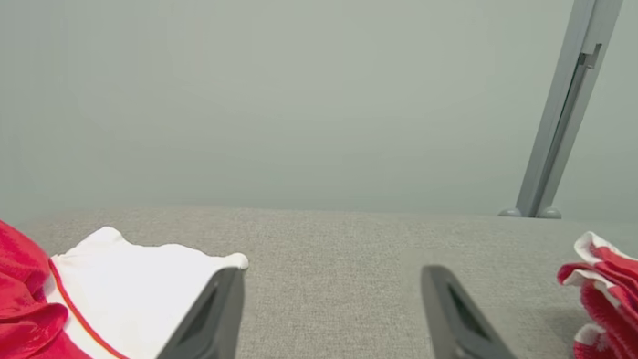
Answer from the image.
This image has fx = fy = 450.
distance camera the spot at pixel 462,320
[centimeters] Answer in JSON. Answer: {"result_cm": 8.7}
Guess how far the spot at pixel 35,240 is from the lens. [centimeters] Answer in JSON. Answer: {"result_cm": 39.3}
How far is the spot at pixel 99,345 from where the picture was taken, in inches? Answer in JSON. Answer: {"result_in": 10.0}
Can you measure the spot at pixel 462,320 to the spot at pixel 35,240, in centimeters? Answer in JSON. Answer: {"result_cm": 41.2}
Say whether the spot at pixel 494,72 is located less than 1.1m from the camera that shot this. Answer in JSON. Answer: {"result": true}
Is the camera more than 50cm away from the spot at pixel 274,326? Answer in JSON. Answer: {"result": false}
